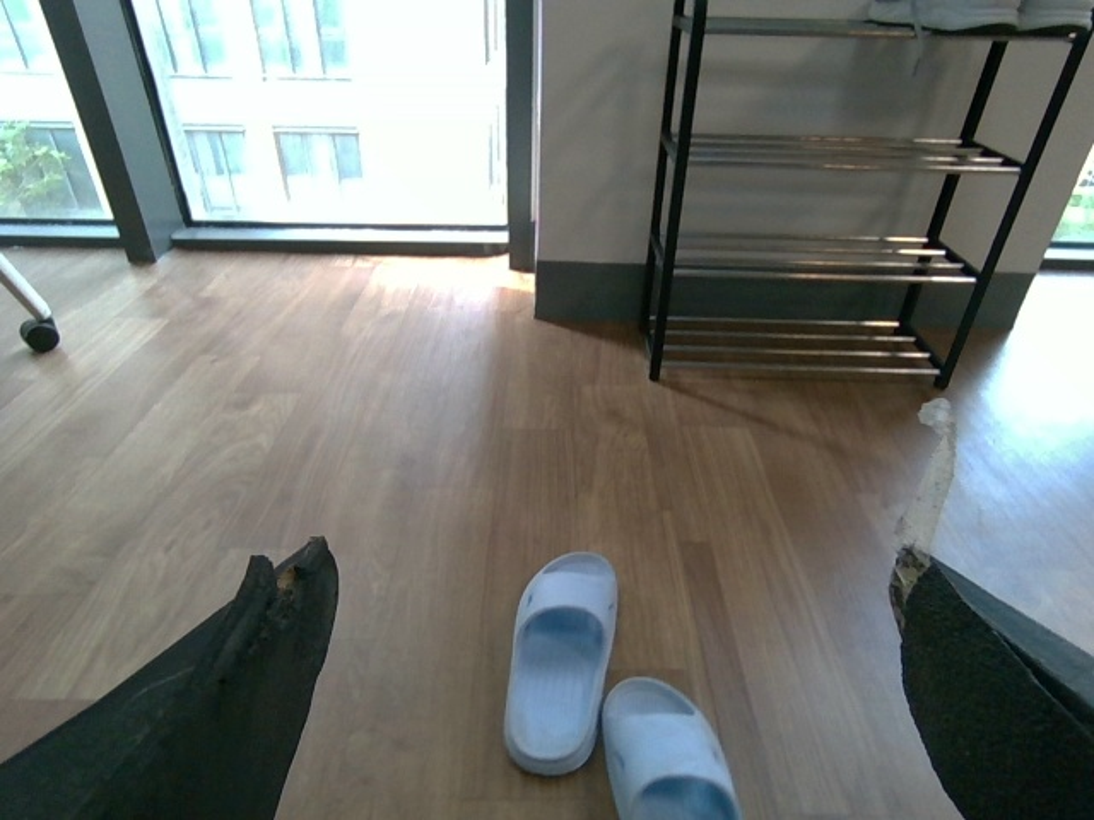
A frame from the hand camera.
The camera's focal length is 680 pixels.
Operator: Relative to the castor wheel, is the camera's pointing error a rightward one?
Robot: Yes
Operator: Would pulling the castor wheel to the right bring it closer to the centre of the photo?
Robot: Yes
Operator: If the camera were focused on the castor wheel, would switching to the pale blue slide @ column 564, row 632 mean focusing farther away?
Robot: No
